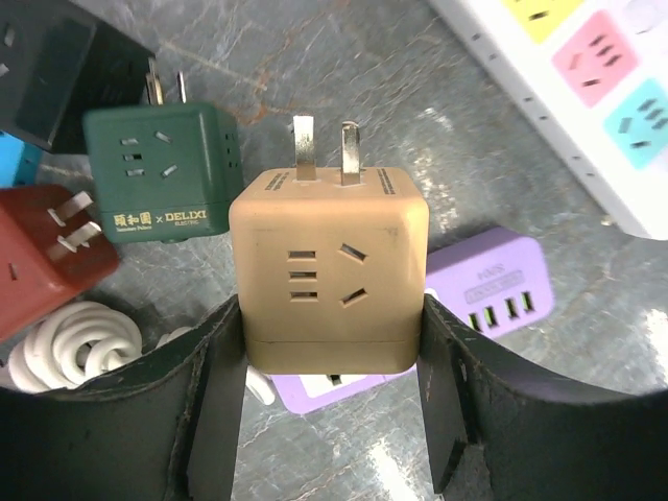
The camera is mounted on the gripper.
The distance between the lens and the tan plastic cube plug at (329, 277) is 0.115 m.
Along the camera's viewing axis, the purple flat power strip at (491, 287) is 0.218 m out.
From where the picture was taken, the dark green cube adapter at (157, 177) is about 0.172 m away.
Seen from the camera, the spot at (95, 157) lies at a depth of 0.169 m.
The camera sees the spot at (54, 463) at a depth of 0.051 m.
